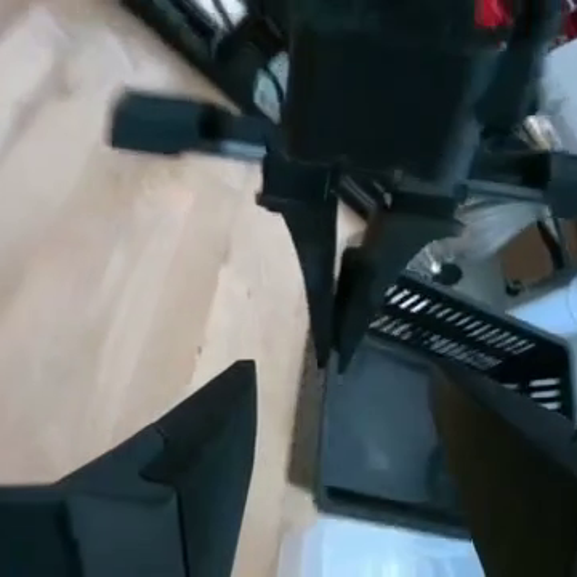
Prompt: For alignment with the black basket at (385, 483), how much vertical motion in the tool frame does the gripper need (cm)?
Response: Around 12.2 cm down, I think.

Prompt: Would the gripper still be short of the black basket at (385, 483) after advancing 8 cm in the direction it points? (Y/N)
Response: Y.

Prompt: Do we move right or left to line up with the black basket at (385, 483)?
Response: Right, that's it.

